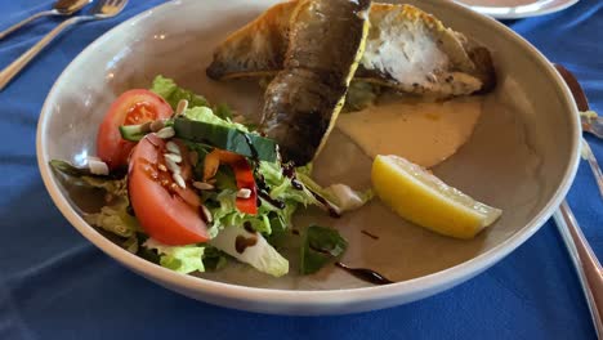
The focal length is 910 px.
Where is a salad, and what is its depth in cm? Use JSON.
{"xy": [202, 187], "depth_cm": 40.8}
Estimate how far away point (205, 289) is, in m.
0.36
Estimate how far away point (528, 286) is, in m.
0.42
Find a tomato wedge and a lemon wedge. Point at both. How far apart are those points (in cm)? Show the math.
Tomato wedge: at (164, 196), depth ≈ 39.3 cm
Lemon wedge: at (428, 198), depth ≈ 43.1 cm
Gap across the image ≈ 12.0 cm
Depth gap = 43.1 - 39.3 = 3.8 cm
Straight-line distance = sqrt(gap across the image^2 + depth gap^2) = sqrt(12.0^2 + 3.8^2) = 12.6 cm
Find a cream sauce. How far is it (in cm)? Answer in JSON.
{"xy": [414, 128], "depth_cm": 51.1}
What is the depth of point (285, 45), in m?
0.53
